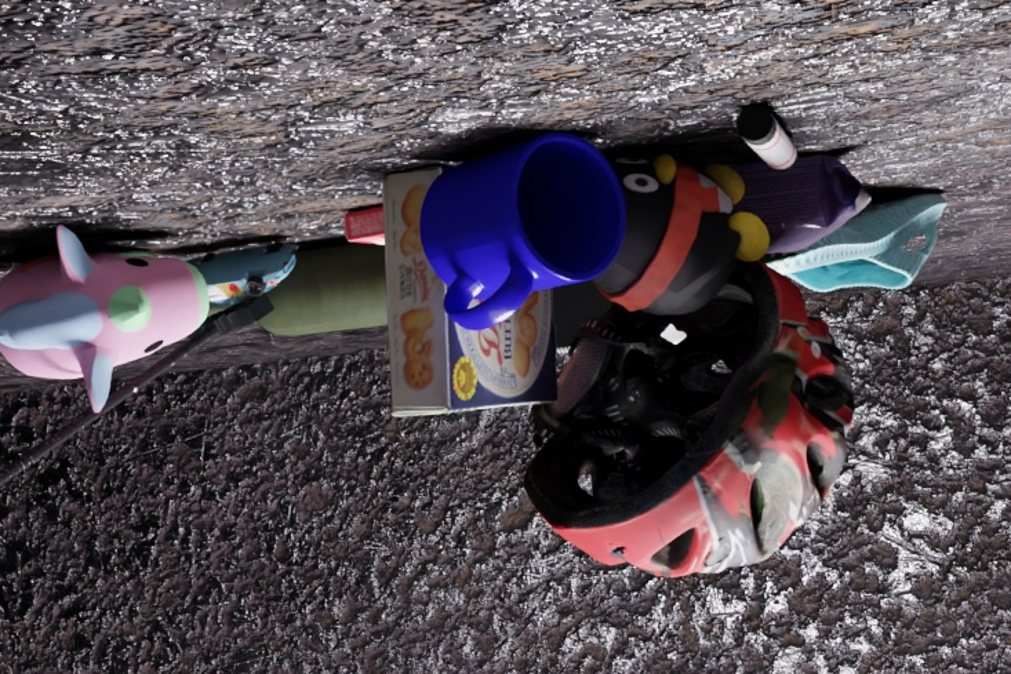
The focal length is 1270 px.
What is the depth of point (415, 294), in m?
0.768
